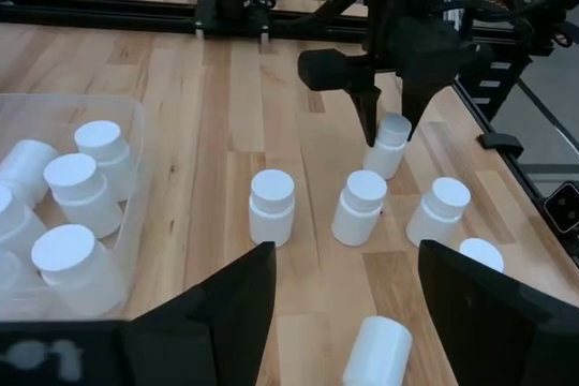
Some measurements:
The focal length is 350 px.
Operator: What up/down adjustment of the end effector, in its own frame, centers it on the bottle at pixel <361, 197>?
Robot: Down: 4.7 centimeters.
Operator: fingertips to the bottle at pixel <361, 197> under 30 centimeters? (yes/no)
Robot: Yes.
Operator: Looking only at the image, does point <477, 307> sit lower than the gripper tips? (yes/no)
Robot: Yes.
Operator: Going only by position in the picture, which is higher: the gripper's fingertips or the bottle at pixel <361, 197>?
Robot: The bottle at pixel <361, 197>.
